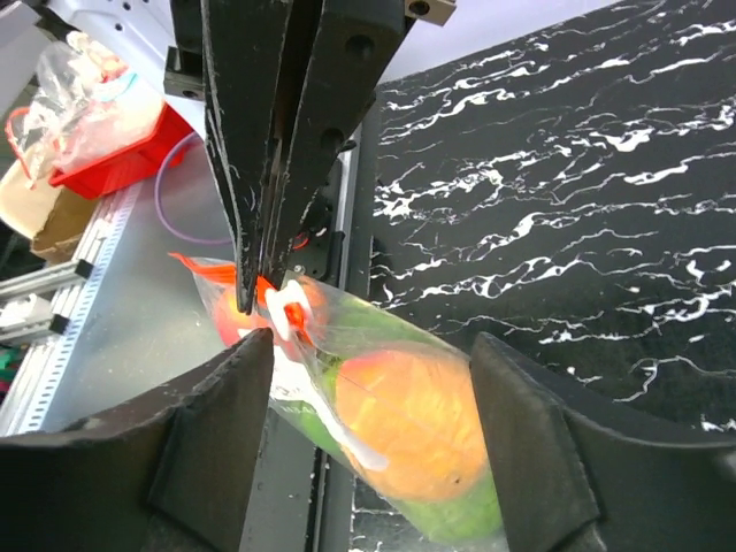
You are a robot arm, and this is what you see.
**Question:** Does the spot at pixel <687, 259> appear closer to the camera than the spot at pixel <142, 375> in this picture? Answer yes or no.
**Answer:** Yes.

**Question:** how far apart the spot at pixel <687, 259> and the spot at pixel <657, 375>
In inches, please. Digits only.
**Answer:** 4

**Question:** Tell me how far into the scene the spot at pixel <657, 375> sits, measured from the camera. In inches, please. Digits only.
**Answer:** 14

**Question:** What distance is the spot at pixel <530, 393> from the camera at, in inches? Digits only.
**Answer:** 4

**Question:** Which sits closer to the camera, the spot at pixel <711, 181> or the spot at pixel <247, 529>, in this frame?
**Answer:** spot at pixel <247, 529>

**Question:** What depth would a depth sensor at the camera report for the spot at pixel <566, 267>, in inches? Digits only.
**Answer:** 17

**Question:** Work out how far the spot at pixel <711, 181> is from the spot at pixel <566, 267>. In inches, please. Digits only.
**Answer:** 6

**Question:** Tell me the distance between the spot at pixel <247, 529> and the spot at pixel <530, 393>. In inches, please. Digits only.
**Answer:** 3

